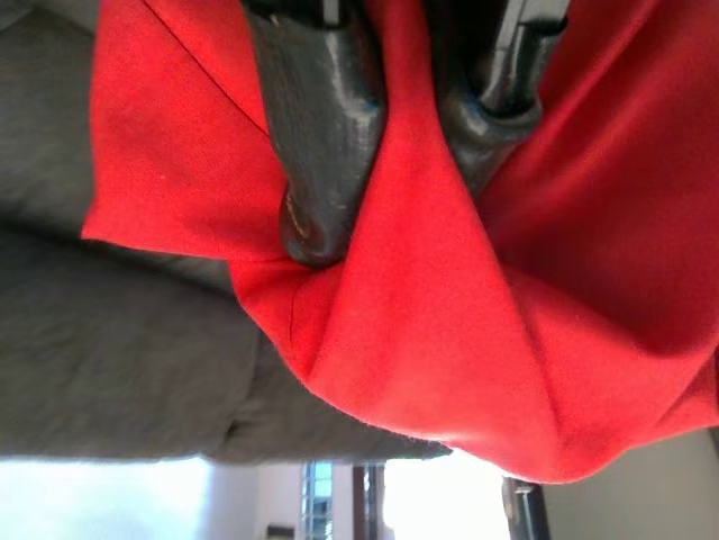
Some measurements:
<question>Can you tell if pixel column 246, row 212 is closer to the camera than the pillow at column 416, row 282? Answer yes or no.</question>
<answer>no</answer>
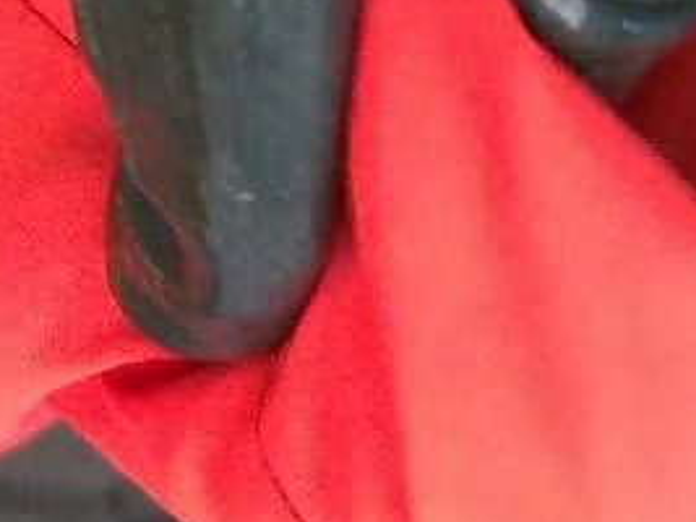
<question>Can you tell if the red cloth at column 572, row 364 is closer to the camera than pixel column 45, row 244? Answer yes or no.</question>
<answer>yes</answer>
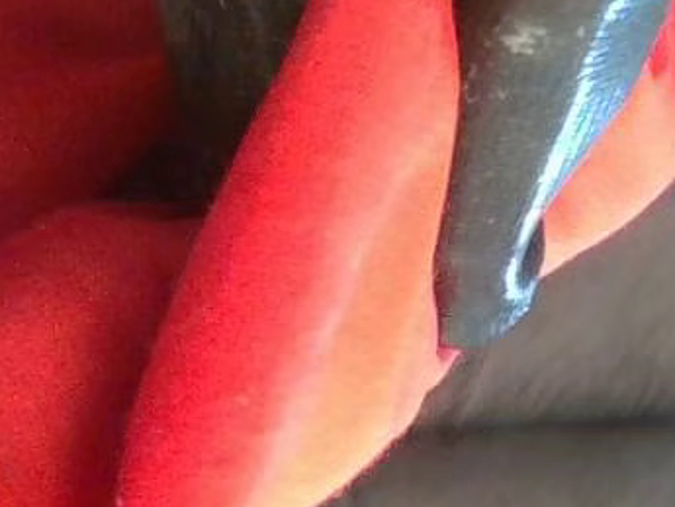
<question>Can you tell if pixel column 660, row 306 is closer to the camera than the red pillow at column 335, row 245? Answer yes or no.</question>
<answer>no</answer>
